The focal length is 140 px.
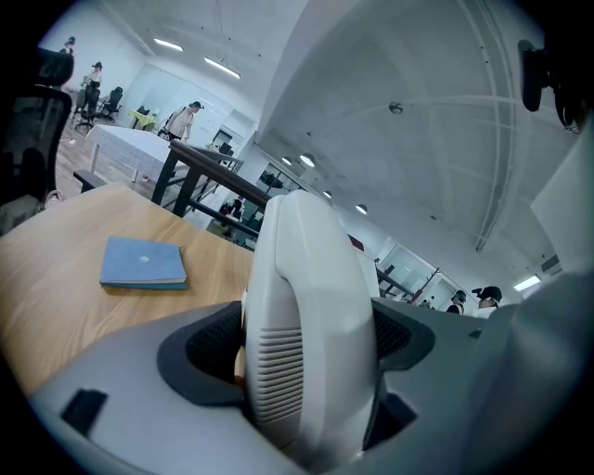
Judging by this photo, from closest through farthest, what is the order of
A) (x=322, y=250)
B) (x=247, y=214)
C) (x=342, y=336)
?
(x=342, y=336) < (x=322, y=250) < (x=247, y=214)

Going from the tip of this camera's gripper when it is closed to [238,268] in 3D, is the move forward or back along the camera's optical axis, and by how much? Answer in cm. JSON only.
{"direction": "forward", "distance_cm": 40.4}

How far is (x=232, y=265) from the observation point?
0.507 m

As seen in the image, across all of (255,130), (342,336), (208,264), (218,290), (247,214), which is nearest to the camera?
(342,336)

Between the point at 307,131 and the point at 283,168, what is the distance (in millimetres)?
2387

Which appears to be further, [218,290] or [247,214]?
[247,214]

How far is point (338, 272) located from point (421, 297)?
19.529 ft

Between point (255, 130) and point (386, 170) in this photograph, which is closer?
point (386, 170)

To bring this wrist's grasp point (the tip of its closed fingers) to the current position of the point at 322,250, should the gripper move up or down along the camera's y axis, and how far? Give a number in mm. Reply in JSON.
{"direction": "up", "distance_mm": 44}

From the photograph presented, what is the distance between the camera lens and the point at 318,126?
133.68 inches

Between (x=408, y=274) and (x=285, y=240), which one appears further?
(x=408, y=274)

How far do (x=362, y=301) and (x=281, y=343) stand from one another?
0.160 feet

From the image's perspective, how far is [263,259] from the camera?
88 mm

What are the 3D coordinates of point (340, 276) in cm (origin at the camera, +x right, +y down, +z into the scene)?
(2.2, 2.2, 7.0)

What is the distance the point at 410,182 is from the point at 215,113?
231.56 inches

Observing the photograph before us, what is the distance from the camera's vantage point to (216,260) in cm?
47.0

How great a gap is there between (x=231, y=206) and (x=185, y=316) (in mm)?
6813

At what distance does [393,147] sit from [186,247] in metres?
3.797

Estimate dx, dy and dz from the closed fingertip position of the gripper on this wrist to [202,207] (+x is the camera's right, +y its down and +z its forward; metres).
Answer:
(-0.523, -0.196, 0.551)

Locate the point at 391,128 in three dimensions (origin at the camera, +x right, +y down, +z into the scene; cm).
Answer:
(182.3, -208.6, 207.9)

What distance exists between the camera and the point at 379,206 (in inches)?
203.65

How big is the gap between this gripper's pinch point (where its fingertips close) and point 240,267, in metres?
0.492

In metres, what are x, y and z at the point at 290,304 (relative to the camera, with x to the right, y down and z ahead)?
(-0.004, 0.040, 0.075)

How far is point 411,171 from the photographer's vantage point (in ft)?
8.752

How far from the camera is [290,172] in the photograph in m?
6.145

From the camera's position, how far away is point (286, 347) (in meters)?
0.063

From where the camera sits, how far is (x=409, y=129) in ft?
5.898
